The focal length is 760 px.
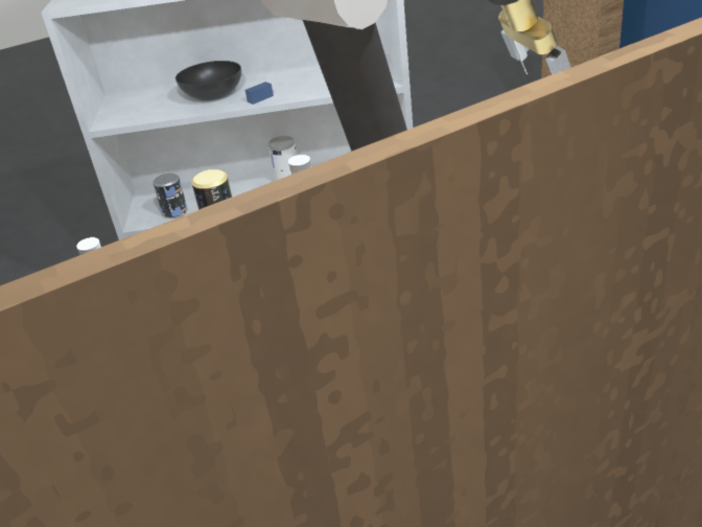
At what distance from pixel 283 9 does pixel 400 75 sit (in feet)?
4.047

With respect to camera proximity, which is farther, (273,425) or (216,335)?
(273,425)

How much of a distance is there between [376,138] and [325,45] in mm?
136

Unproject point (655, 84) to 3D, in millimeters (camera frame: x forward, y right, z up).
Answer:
(489, 197, 116)

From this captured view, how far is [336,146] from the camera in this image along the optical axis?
7.676 ft

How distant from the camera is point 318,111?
2.269 meters

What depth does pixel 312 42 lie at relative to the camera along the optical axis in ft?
2.764

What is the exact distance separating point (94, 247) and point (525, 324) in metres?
0.719

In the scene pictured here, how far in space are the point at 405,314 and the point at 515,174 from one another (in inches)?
4.21

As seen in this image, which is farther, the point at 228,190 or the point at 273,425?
the point at 228,190

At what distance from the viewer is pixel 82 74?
1983mm

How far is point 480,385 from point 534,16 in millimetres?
782

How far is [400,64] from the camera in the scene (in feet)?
6.468

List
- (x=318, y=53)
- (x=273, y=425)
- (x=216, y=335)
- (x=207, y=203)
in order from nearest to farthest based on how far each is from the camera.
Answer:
(x=216, y=335) < (x=273, y=425) < (x=318, y=53) < (x=207, y=203)

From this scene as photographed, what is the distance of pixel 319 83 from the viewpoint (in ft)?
6.794

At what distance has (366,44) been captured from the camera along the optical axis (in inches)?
32.81

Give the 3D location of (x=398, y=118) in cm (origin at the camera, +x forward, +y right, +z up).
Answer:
(92.0, 5.8, 17.5)

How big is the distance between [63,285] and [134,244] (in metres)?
0.038

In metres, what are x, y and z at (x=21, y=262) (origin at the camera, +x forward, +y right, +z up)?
(2.702, -1.160, 0.002)

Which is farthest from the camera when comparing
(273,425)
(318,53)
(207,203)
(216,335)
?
(207,203)

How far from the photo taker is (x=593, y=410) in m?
0.636

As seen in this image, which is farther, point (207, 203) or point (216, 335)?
point (207, 203)

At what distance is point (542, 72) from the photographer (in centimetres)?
277.4
